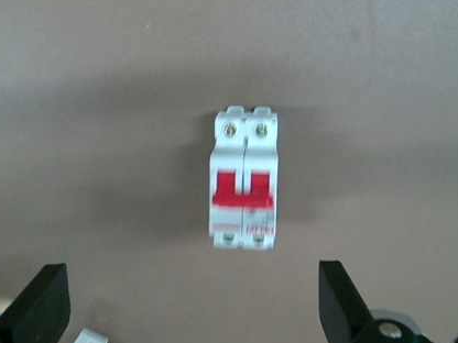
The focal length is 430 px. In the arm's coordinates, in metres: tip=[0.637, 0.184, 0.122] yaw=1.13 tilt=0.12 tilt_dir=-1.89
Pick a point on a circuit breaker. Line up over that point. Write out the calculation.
Circuit breaker: pixel (244, 191)
Where the gripper would land: (214, 211)
Gap right in the image ≈ 0.017 m
Gap up in the image ≈ 0.011 m
Image right, in the arm's axes = (cos(yaw), sin(yaw)) = (cos(1.13), sin(1.13)) = (0.427, 0.904)
Image up, in the arm's axes = (-sin(yaw), cos(yaw)) = (-0.904, 0.427)
Move = gap right × image right + gap up × image up = 0.017 × (0.427, 0.904) + 0.011 × (-0.904, 0.427) = (-0.003, 0.020) m
Target = tip + move = (0.637, 0.184) + (-0.003, 0.020) = (0.634, 0.204) m
Length of the move = √((-0.003)² + 0.020²) = 0.02022 m
Lined up already (within 0.02 m)? 0.02022 ≥ 0.02, so no
